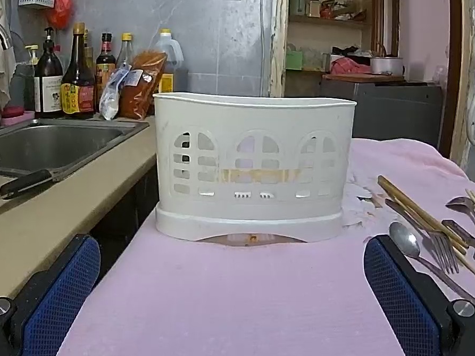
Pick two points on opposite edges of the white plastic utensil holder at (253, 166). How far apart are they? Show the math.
True size: about 17.6 cm
Edges: (157, 166), (346, 173)
Size in the image = sqrt((346 - 157)^2 + (173 - 166)^2) = 189 px
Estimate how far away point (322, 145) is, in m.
0.28
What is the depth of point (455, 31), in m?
0.96
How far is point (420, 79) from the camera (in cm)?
159.5
